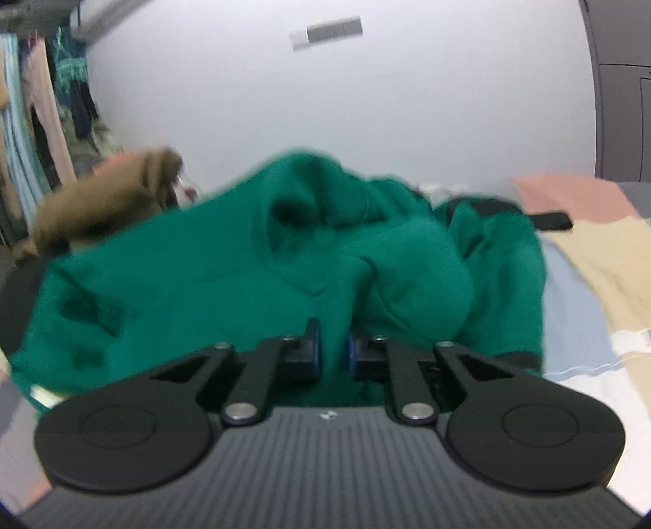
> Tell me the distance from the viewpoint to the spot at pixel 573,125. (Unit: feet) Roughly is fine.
4 ft
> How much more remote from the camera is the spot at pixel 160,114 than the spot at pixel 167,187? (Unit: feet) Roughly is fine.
4 ft
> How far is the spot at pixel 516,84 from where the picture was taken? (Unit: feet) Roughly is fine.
4 ft
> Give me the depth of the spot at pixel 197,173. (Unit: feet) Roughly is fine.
5 ft
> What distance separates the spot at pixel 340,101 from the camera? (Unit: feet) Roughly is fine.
4 ft
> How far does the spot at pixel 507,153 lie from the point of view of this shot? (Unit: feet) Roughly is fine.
4 ft
